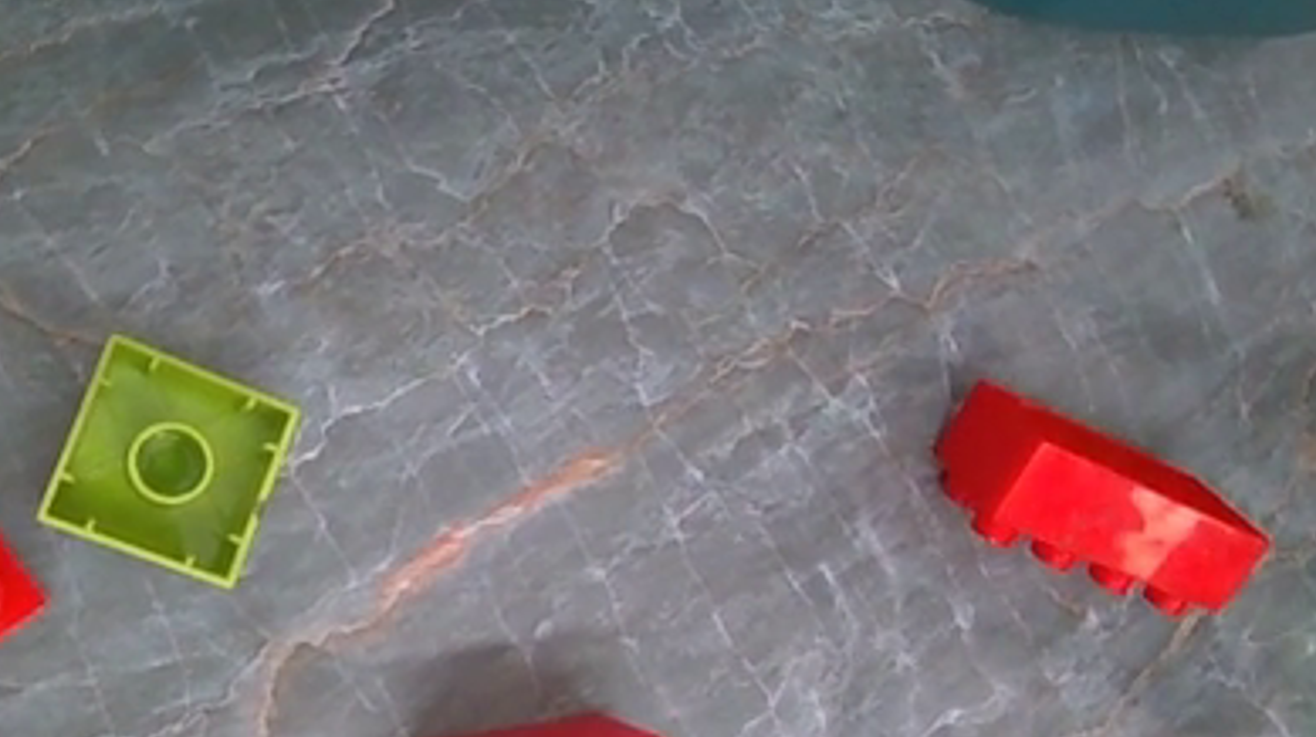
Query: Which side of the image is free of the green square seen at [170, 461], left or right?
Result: right
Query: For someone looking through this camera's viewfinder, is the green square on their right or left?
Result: left
